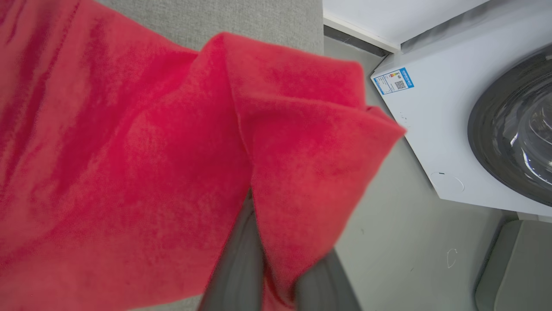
Please report the distance between the lens and the white front-loading washing machine at (x=431, y=129). [centimetres] Answer: 65.7 cm
Seen from the camera, which is farther off, the spot at (x=244, y=12) or the small blue-edged label at (x=393, y=80)? Answer: the small blue-edged label at (x=393, y=80)
What's the range from the camera to the spot at (x=152, y=155) (centimetres)? Answer: 11.7 cm
